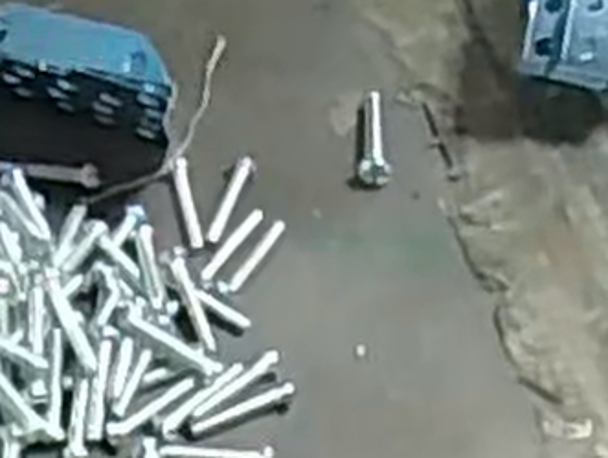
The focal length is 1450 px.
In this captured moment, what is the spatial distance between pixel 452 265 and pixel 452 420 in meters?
0.04

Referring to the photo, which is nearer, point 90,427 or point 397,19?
point 90,427

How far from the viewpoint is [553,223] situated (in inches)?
12.77

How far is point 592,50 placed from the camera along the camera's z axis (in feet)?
1.05

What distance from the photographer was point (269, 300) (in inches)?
12.05

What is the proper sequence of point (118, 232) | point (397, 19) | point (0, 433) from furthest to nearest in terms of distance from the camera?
point (397, 19)
point (118, 232)
point (0, 433)

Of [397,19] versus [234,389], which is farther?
[397,19]

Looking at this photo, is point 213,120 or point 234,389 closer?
point 234,389

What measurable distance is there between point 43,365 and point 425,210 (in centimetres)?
9.3

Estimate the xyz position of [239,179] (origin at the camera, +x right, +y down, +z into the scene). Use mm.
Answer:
(-14, -11, 321)

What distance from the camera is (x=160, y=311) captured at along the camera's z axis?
297 millimetres

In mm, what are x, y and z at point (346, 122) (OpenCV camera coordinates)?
(10, -25, 335)

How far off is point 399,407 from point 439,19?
0.10 metres

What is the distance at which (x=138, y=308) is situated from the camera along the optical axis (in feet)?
0.97

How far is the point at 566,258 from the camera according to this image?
320 mm

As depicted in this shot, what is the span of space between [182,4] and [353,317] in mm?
92

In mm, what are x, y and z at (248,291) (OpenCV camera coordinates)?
(-12, 13, 306)

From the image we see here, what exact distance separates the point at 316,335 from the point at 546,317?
4.9 centimetres

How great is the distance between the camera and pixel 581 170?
0.34 m

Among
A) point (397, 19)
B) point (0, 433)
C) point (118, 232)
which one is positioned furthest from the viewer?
point (397, 19)

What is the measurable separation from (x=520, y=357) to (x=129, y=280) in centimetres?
8.2

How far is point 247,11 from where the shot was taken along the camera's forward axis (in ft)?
1.15

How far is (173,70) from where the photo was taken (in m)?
0.34
